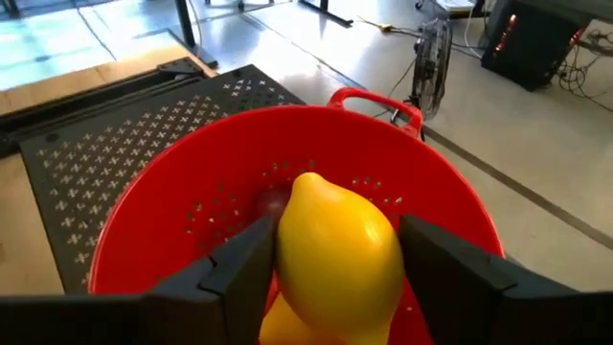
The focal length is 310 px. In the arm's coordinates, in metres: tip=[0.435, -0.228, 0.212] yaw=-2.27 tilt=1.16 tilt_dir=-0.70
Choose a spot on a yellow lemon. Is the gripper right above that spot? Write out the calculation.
Yellow lemon: pixel (335, 251)
Spot straight below the gripper: (342, 225)
Error right in the image ≈ -0.004 m
Error up in the image ≈ -0.017 m
Image right, in the arm's axes = (cos(yaw), sin(yaw)) = (cos(-2.27), sin(-2.27)) = (-0.644, -0.765)
Image up, in the arm's axes = (-sin(yaw), cos(yaw)) = (0.765, -0.644)
Move = error right × image right + error up × image up = -0.004 × (-0.644, -0.765) + (-0.017) × (0.765, -0.644) = (-0.010, 0.014) m
Target = tip + move = (0.435, -0.228) + (-0.010, 0.014) = (0.425, -0.214) m
Distance to move = √((-0.010)² + 0.014²) = 0.017 m
Lined up (within 0.02 m)? 0.017 < 0.02, so yes
